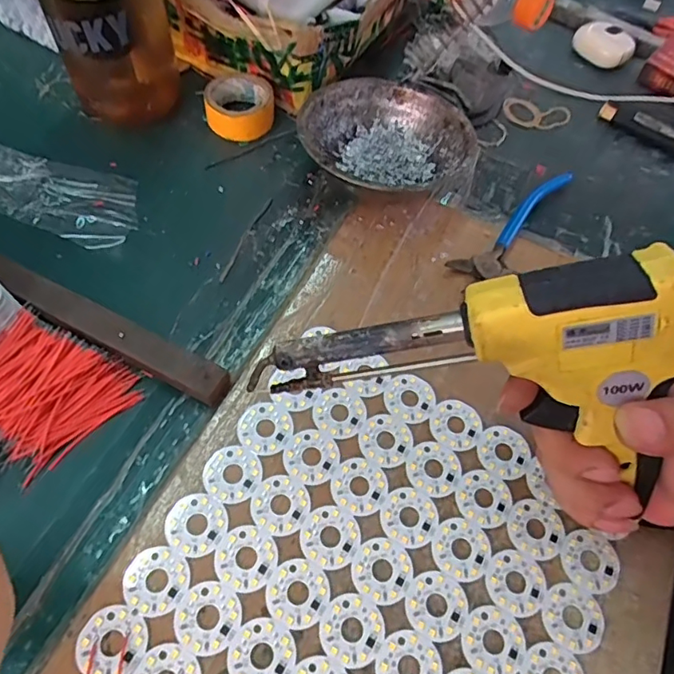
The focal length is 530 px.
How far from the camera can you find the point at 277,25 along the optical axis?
404 mm

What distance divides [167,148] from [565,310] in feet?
1.118

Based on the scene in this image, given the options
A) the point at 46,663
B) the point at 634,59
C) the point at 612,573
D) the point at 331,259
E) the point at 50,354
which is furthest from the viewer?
the point at 634,59

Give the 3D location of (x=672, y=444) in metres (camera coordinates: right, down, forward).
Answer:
(0.131, 0.042, 0.210)

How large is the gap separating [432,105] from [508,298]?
272 mm

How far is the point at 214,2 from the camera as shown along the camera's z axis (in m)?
0.410

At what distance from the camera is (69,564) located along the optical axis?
0.869ft

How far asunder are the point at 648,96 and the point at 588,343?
407mm

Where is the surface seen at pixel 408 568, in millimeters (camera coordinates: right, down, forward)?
(36, 118, 272)

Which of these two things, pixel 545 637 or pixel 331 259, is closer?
pixel 545 637

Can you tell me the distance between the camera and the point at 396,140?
17.11 inches

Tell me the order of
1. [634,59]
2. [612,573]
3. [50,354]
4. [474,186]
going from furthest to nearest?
[634,59] > [474,186] > [50,354] > [612,573]

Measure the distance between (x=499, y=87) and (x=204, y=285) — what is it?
1.095ft

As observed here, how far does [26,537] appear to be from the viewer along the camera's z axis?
10.57 inches

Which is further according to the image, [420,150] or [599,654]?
[420,150]

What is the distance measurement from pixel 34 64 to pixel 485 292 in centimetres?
45.7

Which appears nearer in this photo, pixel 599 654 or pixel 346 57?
pixel 599 654

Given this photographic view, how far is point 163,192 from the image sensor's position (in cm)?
39.3

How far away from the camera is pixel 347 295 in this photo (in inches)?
13.96

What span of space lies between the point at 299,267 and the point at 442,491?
0.572ft

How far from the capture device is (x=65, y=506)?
0.278m

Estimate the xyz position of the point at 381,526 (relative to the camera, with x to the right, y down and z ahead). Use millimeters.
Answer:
(23, 100, 281)

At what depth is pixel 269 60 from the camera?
419 millimetres
